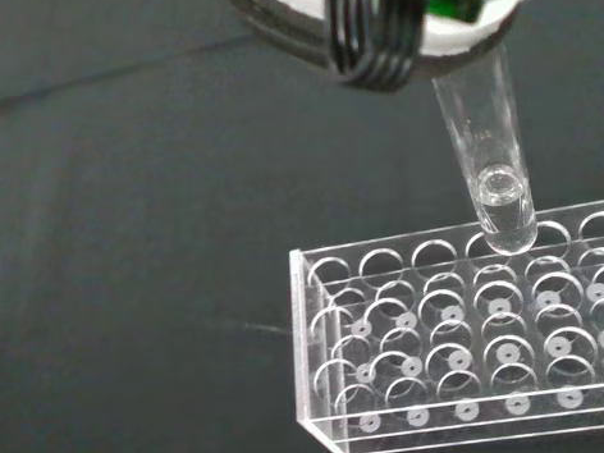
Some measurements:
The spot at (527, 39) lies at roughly 0.47 m from the camera.
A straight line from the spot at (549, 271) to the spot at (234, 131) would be 0.22 m long.
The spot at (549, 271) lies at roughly 0.39 m from the camera.
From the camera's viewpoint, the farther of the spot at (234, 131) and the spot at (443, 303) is the spot at (234, 131).
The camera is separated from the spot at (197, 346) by 0.44 m.
